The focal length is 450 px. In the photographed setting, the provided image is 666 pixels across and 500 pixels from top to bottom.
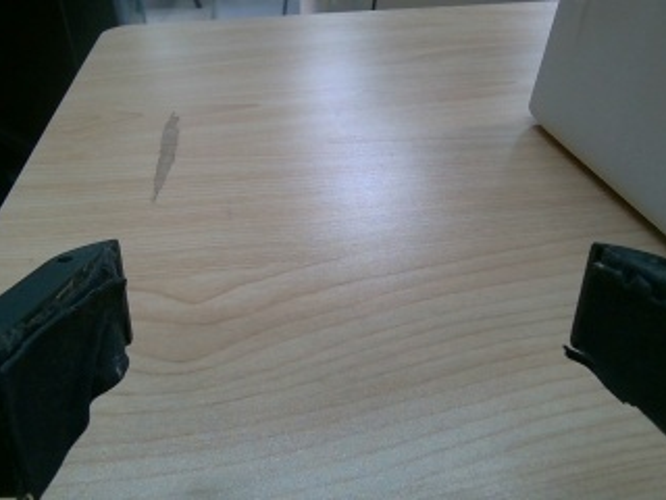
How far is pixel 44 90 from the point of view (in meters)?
1.002

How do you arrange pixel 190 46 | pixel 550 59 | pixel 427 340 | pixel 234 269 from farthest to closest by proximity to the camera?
pixel 190 46, pixel 550 59, pixel 234 269, pixel 427 340

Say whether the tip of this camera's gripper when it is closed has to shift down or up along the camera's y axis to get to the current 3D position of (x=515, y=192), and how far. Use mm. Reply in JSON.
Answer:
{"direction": "up", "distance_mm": 34}

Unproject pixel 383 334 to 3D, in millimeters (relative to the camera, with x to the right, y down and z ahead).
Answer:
(17, 28, 154)

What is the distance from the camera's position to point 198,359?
0.142 metres

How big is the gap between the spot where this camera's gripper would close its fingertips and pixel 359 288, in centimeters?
5.7

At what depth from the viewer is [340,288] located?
6.62 inches

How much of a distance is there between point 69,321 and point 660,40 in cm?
23.1

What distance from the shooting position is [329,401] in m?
0.134

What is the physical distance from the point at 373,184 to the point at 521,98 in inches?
5.80

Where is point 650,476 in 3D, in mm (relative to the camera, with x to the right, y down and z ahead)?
(83, 60, 124)

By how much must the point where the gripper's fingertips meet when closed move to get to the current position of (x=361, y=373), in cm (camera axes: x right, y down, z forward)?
(0.6, 3.2, 2.9)

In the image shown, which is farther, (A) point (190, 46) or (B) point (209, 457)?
(A) point (190, 46)

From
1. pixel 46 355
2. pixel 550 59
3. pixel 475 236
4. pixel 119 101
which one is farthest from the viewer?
pixel 119 101

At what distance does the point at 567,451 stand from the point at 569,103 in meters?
0.181

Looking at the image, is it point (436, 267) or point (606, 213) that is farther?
point (606, 213)

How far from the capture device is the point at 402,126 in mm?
266

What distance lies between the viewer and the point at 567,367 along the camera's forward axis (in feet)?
0.484

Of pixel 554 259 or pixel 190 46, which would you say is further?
pixel 190 46

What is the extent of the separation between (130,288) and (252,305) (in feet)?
0.155

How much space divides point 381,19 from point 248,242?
32.8 cm

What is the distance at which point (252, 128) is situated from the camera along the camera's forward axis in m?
0.258

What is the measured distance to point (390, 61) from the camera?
0.345 meters

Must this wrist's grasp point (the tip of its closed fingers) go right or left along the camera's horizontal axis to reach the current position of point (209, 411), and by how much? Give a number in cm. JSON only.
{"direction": "left", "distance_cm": 3.9}

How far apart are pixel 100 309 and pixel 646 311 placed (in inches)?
3.62

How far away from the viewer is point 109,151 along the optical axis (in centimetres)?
23.3

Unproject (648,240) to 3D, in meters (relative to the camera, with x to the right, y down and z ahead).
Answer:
(0.133, -0.004, 0.198)
